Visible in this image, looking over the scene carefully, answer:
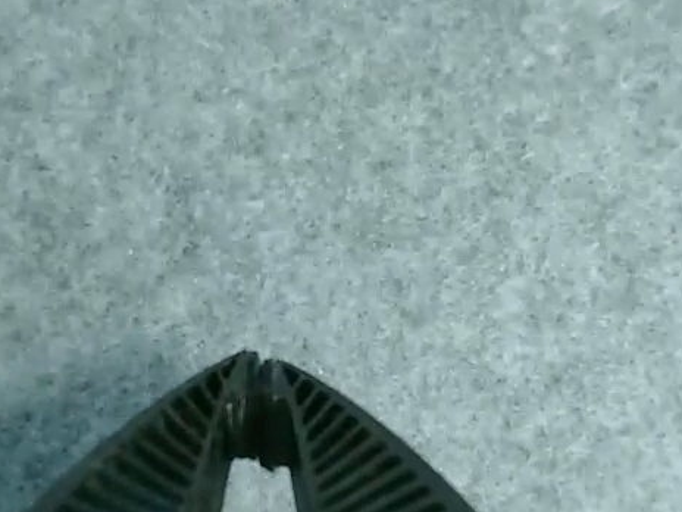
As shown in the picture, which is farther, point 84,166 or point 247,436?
point 84,166

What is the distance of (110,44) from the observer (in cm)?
15.8

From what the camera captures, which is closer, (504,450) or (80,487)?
(80,487)

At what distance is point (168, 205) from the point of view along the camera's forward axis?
0.490ft

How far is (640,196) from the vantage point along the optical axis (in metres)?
0.166

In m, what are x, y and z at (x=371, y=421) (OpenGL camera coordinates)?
(0.005, -0.026, -0.105)

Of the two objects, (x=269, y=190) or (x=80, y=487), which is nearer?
(x=80, y=487)

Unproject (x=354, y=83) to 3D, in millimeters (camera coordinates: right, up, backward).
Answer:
(3, 42, -162)

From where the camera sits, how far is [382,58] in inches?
6.48

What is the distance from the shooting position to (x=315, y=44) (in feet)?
0.536

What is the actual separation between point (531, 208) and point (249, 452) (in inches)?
3.50

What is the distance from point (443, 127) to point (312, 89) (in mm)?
33

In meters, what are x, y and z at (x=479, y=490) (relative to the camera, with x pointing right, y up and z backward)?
(0.030, -0.051, -0.147)

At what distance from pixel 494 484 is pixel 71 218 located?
0.364ft

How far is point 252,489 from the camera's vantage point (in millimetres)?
139

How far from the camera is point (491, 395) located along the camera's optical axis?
0.497 feet

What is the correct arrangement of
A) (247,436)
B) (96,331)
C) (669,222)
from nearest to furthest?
(247,436), (96,331), (669,222)

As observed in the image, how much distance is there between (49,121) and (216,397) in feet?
0.267

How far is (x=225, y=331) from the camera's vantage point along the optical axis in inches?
5.72

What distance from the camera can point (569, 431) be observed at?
0.152 meters

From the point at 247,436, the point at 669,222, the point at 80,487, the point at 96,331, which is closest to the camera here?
the point at 80,487

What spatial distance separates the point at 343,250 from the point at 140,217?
4.7cm

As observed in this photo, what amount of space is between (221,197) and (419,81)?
0.057 m
